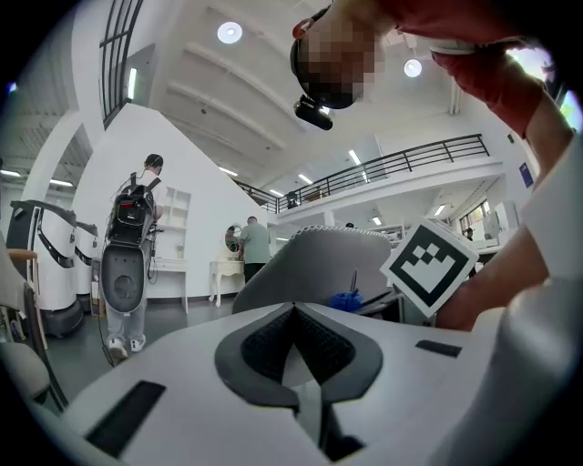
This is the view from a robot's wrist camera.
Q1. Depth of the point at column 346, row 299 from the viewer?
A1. 0.7 ft.

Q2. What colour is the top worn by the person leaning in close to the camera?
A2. Red.

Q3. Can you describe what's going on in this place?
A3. This is a bright, high-ceilinged indoor space with an upper level behind a railing, seen through a wide-angle lens. Someone leans in close on the right, while two other people stand further back near white furniture. A gripper's dark jaws and pale body fill the foreground.

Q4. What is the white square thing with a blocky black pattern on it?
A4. It is a square black-and-white marker, like the tags used for visual tracking.

